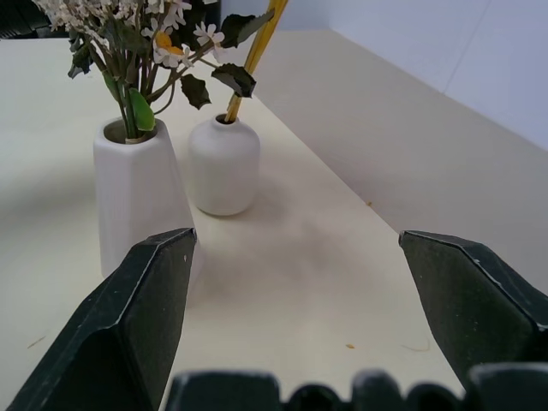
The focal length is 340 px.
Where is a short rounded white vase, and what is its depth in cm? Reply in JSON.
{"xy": [223, 150], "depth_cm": 30.6}
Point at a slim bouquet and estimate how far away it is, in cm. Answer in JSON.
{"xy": [134, 38], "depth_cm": 16.5}
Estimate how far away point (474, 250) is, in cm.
7.4
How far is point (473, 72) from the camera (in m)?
0.595
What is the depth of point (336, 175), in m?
0.444
